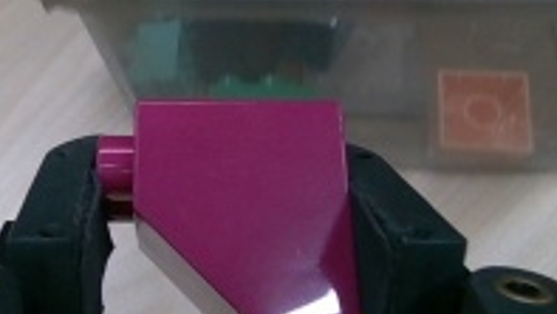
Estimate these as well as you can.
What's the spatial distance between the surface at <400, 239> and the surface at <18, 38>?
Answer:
0.265 metres
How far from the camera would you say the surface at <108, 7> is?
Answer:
0.146 metres
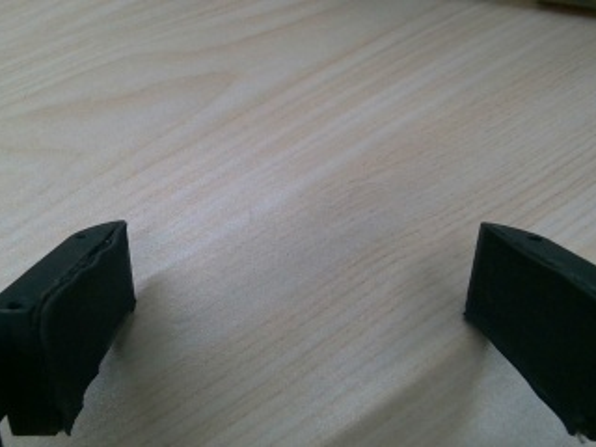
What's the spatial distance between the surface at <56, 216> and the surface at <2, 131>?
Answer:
0.040 metres
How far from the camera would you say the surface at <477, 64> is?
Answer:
0.145 metres
